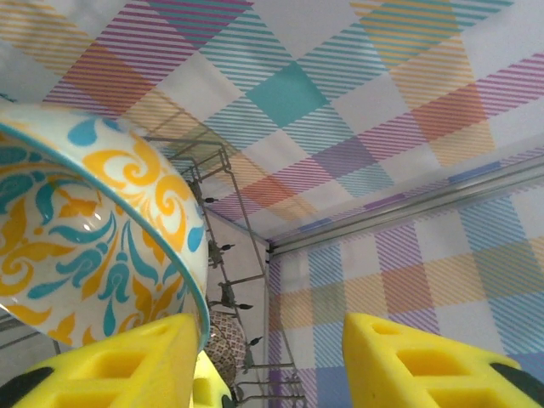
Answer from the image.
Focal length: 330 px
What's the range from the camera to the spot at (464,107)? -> 49.1 cm.
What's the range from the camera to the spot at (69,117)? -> 8.3 cm.
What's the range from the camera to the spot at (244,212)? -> 72.8 cm.
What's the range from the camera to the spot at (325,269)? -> 79.6 cm.
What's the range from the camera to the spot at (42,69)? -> 43.6 cm.
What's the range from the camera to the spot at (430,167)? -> 61.3 cm.
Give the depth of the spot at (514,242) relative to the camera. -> 57.8 cm.
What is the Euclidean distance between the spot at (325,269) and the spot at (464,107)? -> 45.4 cm.
